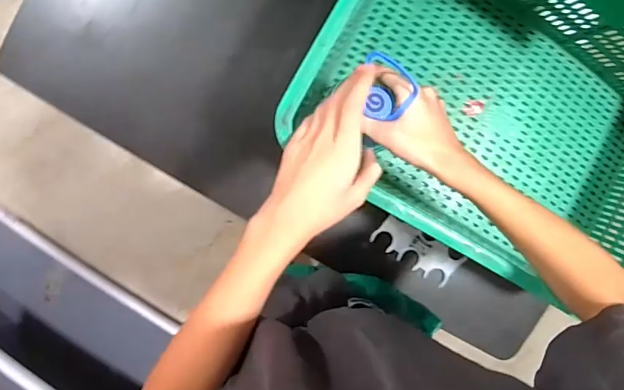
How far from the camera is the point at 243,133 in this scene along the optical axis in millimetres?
794

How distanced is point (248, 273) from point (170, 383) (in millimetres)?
129

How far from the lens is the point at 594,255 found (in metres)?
0.394

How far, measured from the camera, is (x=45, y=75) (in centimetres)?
75.6

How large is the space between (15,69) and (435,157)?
2.569 feet

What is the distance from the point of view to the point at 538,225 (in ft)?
1.366

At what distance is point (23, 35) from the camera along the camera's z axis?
29.55 inches

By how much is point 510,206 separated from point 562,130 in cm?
44.1

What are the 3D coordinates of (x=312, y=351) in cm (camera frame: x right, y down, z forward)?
(0.1, 14.7, 42.3)

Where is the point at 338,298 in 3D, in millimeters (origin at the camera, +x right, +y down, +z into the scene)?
(35, 133, 589)

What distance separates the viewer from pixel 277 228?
0.413 m

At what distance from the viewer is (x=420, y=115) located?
1.528 feet

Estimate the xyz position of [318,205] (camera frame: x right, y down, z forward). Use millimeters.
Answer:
(6, 9, 418)

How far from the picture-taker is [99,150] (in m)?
1.344

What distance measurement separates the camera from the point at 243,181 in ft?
2.647
